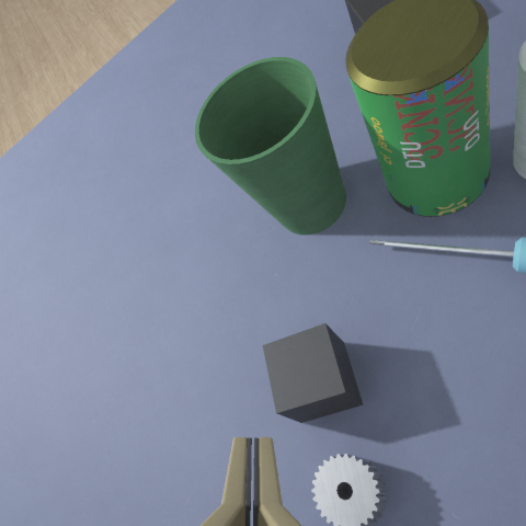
**Question:** Along the approach vector, what's the offset from the TCP to the gear? (Unit: inches) No need to be exact.
**Answer:** 3

**Question:** Required end-effector translation to the cup? (Unit: inches) No need to be exact. Use signs: + is right and down and forward.
**Answer:** 0, -4, 8

**Question:** For this frame, decide whether the end effector is aligned with the gear to within 2 inches. (yes/no)
**Answer:** No.

**Question:** Is the block @ (x=311, y=375) right of the gripper or left of it?
**Answer:** right

**Question:** Could you estimate how far the can @ (x=426, y=100) is from the fingertips of the gripper? (Unit: inches) No need to be exact.
**Answer:** 7

**Question:** Q: in the end effector's frame, how should the end effector translate to align with pixel (x=442, y=193)? (Unit: inches) No need to be exact. Positive means right and down.
**Answer:** 4, -2

**Question:** Compute the distance along the gripper's forward axis from the finger tips to the block @ (x=311, y=375). (Unit: inches) No need to be exact.
**Answer:** 4

